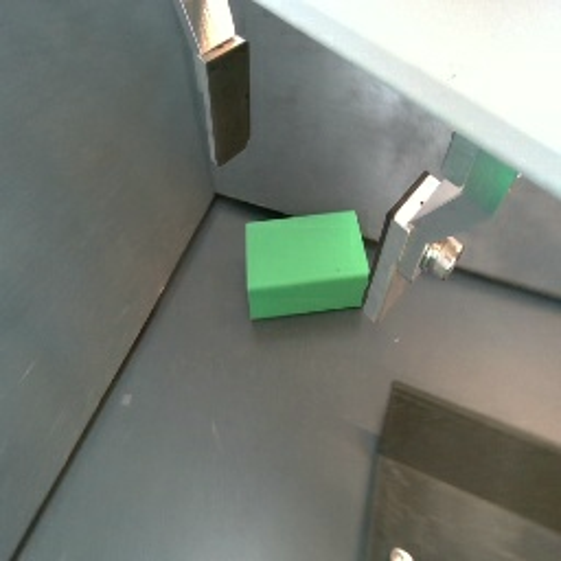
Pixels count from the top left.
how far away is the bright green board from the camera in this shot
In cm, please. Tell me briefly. The bright green board sits about 28.6 centimeters away.
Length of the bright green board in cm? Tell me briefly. around 9.8 centimeters
